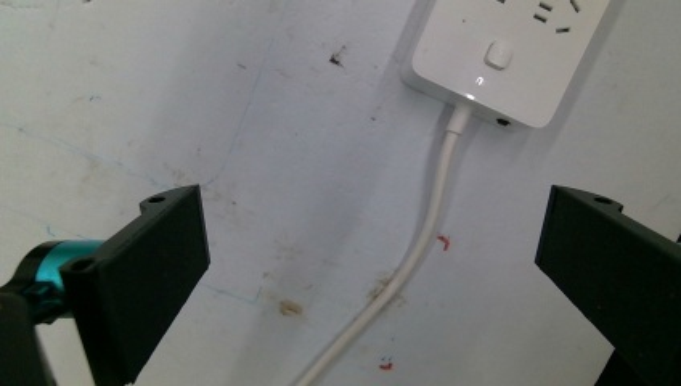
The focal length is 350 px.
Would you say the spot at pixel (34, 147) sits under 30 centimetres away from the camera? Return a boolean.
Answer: True
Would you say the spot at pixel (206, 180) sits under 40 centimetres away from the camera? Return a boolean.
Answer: True
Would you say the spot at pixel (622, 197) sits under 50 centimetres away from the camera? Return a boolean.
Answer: True
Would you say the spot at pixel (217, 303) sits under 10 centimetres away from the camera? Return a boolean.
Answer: False
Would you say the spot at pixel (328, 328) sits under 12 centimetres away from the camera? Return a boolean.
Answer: False
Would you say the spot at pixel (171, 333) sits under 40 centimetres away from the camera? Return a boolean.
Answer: True
